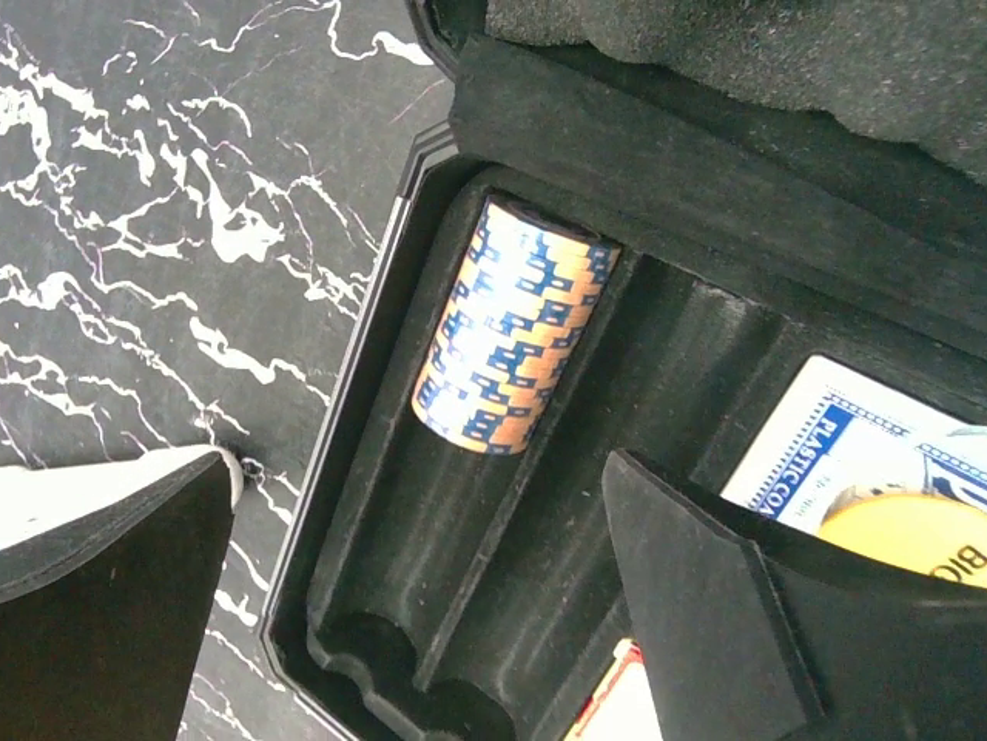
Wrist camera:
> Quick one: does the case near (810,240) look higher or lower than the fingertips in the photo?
higher
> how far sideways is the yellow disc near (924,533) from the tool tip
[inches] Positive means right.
4.5
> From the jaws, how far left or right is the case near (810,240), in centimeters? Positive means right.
7.5
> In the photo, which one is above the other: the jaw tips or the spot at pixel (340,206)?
the spot at pixel (340,206)
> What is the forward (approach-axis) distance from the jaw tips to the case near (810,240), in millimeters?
20
